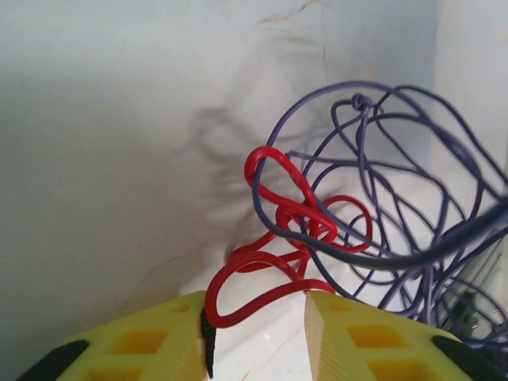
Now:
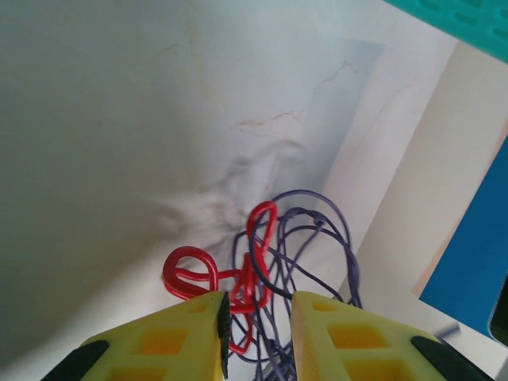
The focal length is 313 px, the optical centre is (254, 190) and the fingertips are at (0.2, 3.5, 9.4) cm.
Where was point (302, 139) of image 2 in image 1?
[344, 26]
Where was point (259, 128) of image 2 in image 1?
[286, 23]
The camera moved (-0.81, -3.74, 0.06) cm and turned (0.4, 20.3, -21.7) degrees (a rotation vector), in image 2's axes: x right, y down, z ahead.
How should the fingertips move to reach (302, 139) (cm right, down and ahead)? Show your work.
Match in image 1: (344, 26)
Lens distortion: small
Corrected for the turn = (344, 26) rotated by (-0.4, -20.3, 21.7) degrees = (283, 61)
Shift in y = 61 - 139 = -78 px
Pixels from centre = 61 - 190 = -129 px
Depth = (focal length · move down - pixels from centre · move ahead) / shift = (313 · (-3.74) - (-129) · 0.06) / (-78) = (-1170.62 - (-7.74)) / (-78) = -1162.88 / (-78) = 14.9 cm
Right of the camera = (x - centre x) · depth / focal length = (302 - 254) · 14.9 / 313 = 2.3 cm
Down from the camera = (y - centre y) · depth / focal length = (139 - 190) · 14.9 / 313 = -2.4 cm
Offset = (right, down, depth) - fingertips = (2.3, -2.4, 14.9) - (0.2, 3.5, 9.4) = (2.1, -5.9, 5.5) cm
Between the fingers? no
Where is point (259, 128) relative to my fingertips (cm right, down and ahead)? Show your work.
Match in image 1: (286, 23)
Lens distortion: small
Corrected for the turn = (286, 23) rotated by (-0.4, -20.3, 21.7) degrees = (236, 30)
Shift in y = 30 - 128 = -98 px
Pixels from centre = 30 - 190 = -160 px
Depth = (focal length · move down - pixels from centre · move ahead) / shift = (313 · (-3.74) - (-160) · 0.06) / (-98) = (-1170.62 - (-9.6)) / (-98) = -1161.02 / (-98) = 11.8 cm
Right of the camera = (x - centre x) · depth / focal length = (259 - 254) · 11.8 / 313 = 0.2 cm
Down from the camera = (y - centre y) · depth / focal length = (128 - 190) · 11.8 / 313 = -2.3 cm
Offset = (right, down, depth) - fingertips = (0.2, -2.3, 11.8) - (0.2, 3.5, 9.4) = (0.0, -5.8, 2.4) cm
Between the fingers? no
